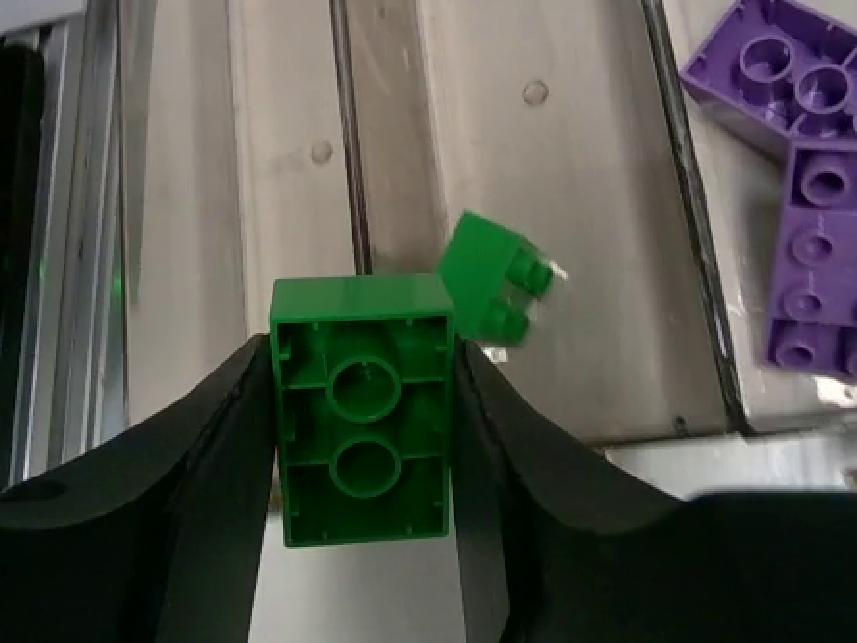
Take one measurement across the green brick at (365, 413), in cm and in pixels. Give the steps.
Real size: about 4.8 cm
Edge pixels: (359, 278), (371, 540)
Size in the image = sqrt((371 - 359)^2 + (540 - 278)^2) = 262 px
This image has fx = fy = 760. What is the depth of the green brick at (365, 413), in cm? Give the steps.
Distance = focal length * real size / size in the image = 760 * 4.8 / 262 = 13.9 cm
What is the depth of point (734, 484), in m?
0.203
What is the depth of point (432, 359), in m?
0.132
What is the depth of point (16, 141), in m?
0.325
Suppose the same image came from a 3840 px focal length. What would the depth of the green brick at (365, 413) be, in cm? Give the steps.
Distance = focal length * real size / size in the image = 3840 * 4.8 / 262 = 70.4 cm
